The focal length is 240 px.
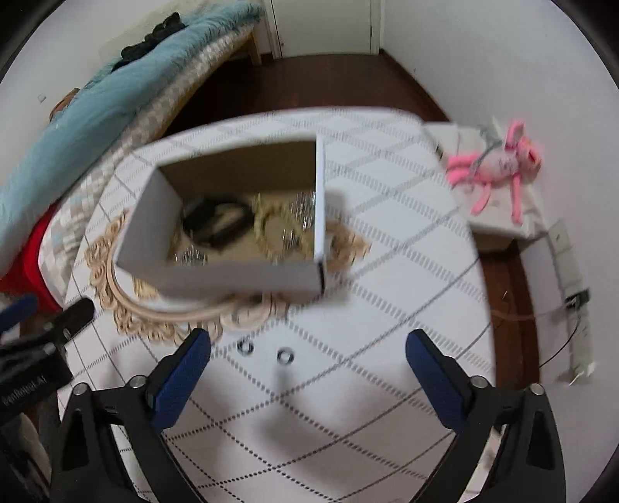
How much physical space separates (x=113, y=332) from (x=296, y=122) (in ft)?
1.209

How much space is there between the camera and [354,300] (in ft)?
0.641

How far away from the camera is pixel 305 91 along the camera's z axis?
1138 millimetres

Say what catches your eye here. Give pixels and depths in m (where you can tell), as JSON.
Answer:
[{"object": "light blue quilt", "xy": [97, 112]}, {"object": "pink plush toy", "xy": [503, 166]}, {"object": "open cardboard box", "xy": [240, 277], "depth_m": 0.167}, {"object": "black band", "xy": [217, 224]}]

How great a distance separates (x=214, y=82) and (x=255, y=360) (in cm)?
204.5

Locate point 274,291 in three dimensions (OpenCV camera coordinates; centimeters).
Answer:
(-2.7, 2.3, 19.5)

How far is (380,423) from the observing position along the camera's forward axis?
0.496 feet

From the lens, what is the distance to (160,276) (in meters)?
0.172

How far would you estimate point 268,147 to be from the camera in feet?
0.636

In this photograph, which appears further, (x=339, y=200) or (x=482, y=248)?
(x=482, y=248)

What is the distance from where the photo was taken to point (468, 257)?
7.80 inches

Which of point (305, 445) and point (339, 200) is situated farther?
point (339, 200)

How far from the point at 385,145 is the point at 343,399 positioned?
0.289 m

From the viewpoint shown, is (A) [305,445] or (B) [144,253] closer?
(A) [305,445]

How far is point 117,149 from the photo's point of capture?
36.6cm

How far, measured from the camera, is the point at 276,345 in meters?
0.186

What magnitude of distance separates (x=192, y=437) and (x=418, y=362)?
0.201 meters

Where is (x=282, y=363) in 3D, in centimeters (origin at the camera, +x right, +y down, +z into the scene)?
(-2.0, 8.1, 18.0)
